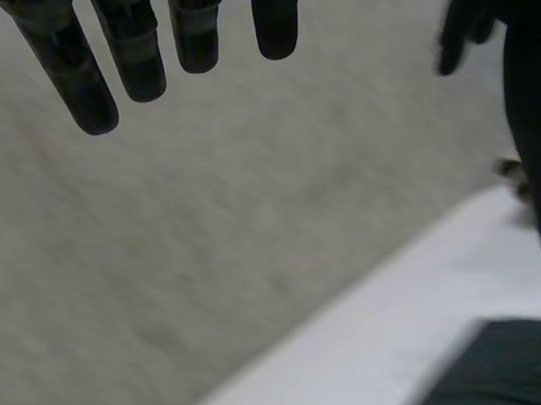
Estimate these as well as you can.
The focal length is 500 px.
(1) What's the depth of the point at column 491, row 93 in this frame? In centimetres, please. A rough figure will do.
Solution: 97 cm
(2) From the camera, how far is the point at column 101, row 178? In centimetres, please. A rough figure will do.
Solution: 63 cm
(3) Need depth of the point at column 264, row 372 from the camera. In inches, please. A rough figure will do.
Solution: 24 in
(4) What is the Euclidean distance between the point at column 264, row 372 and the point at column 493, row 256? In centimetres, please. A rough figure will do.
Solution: 31 cm
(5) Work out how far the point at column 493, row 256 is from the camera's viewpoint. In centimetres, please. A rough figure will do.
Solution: 57 cm
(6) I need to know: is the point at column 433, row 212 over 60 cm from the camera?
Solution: yep
